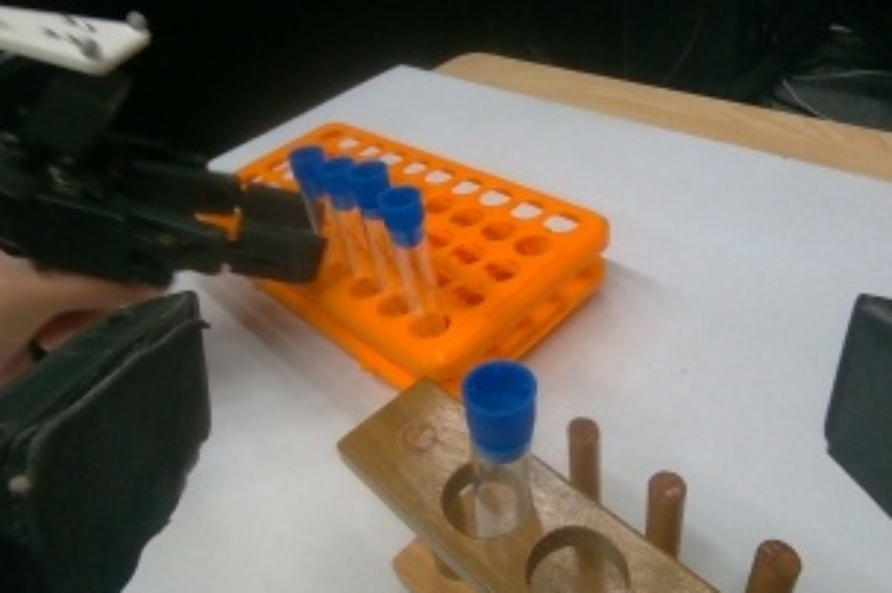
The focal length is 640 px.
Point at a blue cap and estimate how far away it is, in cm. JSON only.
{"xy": [500, 386], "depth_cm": 14.2}
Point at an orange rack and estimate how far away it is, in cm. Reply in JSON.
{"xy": [517, 245], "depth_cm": 30.9}
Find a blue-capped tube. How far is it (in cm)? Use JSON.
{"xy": [403, 209], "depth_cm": 22.7}
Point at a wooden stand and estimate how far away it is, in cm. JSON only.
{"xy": [570, 576], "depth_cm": 15.2}
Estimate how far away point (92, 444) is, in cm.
6.3
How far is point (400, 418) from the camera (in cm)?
18.8
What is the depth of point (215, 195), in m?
0.311
